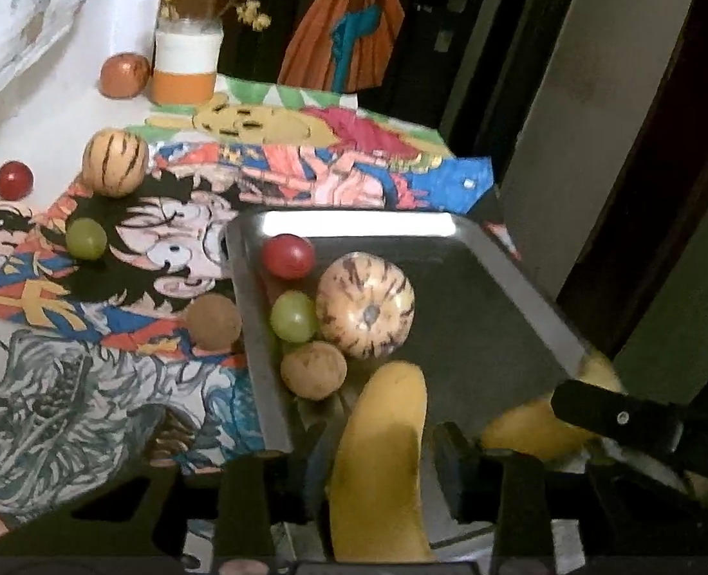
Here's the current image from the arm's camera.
Where along the depth axis is the small tan round fruit @ [314, 368], counting from the camera (inches)? Round it.

roughly 8in

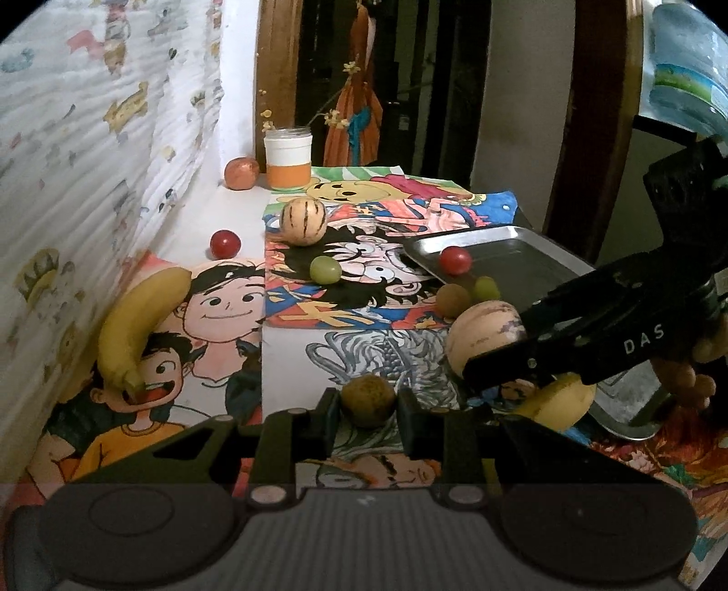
Where along the depth axis is the small brown round fruit @ [369, 394], counting from the camera (inches)? Round it.

roughly 6in

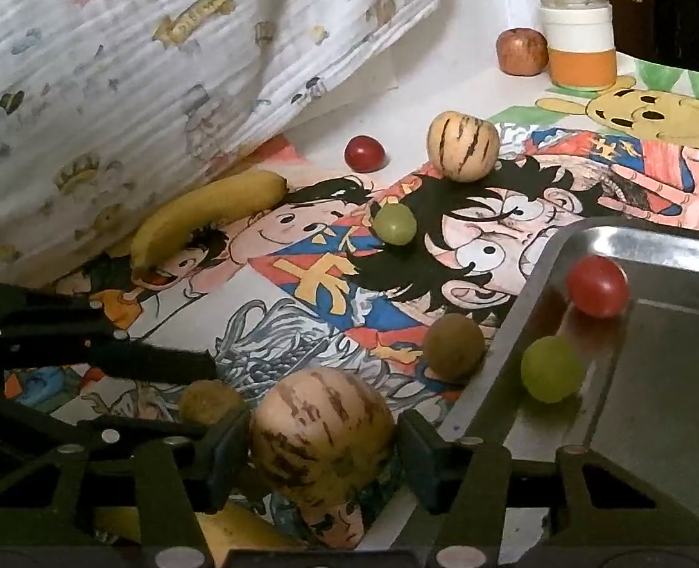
Where along the depth axis is the picture cloth @ [316, 275], counting from the camera (inches)? Round it.

roughly 11in

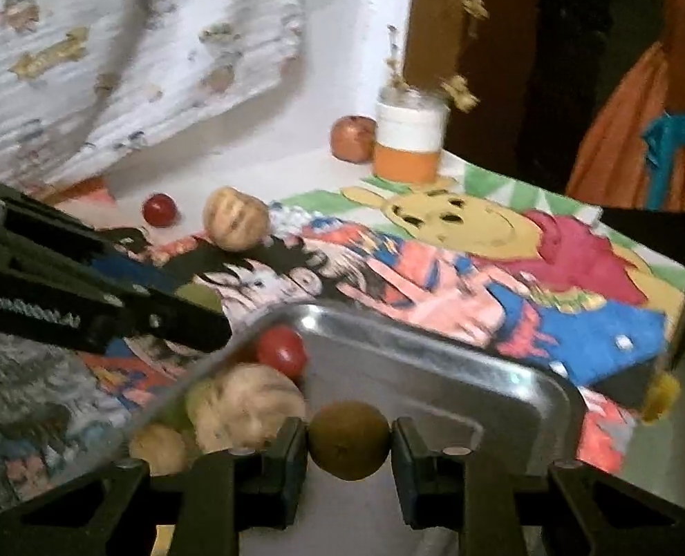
Where along the depth axis is the glossy red tomato @ [283, 349], counting from the camera (inches)? Round it.

roughly 11in

